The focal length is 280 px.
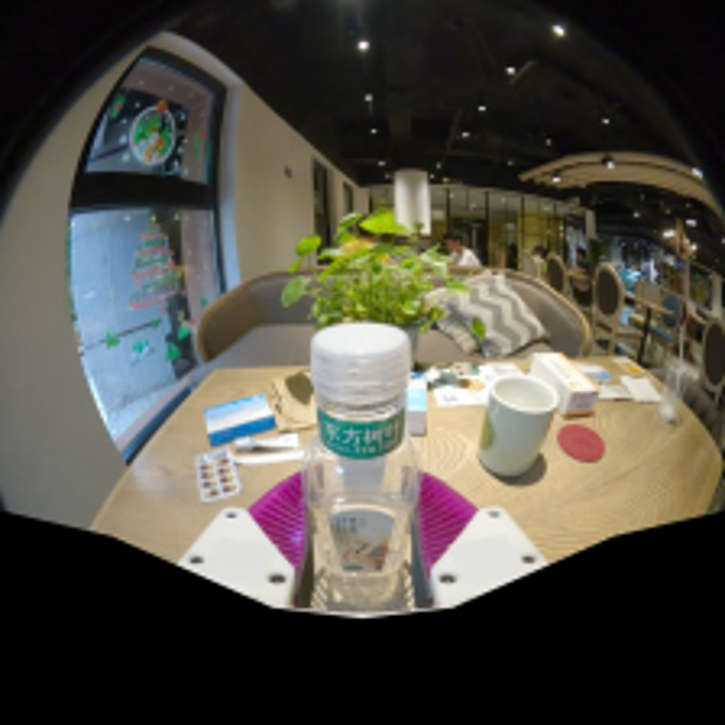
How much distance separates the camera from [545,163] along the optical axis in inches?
132.05

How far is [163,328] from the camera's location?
1.067m

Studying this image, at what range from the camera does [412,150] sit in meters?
4.167

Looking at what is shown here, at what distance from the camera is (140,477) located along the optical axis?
0.897 feet

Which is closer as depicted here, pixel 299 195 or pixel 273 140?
pixel 273 140

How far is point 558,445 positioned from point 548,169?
5715 mm

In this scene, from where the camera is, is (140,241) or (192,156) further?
(192,156)

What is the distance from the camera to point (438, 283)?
140.4cm

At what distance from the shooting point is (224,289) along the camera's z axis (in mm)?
1629

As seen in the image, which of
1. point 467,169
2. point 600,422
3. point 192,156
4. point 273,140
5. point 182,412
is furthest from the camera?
point 467,169

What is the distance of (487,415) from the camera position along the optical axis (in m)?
0.295

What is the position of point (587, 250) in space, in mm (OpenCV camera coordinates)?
(5156, -2542, 4503)

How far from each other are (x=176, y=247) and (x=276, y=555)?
4.997ft

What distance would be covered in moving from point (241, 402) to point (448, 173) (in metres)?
6.173

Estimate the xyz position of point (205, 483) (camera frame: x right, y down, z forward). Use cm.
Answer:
(-19.4, 15.0, 28.4)

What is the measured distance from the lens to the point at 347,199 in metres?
4.983

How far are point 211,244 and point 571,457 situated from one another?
73.21 inches

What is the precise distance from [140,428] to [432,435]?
110.8cm

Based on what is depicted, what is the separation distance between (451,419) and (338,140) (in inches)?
189.23

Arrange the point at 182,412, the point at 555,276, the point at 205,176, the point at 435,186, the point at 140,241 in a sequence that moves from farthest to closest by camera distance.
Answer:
the point at 435,186, the point at 555,276, the point at 205,176, the point at 140,241, the point at 182,412

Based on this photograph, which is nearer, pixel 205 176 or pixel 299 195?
pixel 205 176

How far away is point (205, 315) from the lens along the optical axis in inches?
42.90

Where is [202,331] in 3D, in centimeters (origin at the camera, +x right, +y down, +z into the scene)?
(-68.2, -12.7, 106.0)
